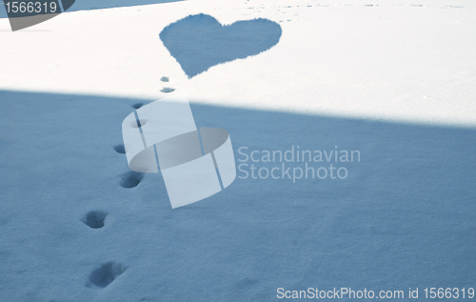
> Between the footprint at (107, 273) and the point at (269, 162), which is nearer the lens?
the footprint at (107, 273)
> How far is the footprint at (107, 273) from the point at (324, 228), in m?
1.59 m
> If I'm looking through this camera, how far away is the point at (324, 228), in m?
3.52 m
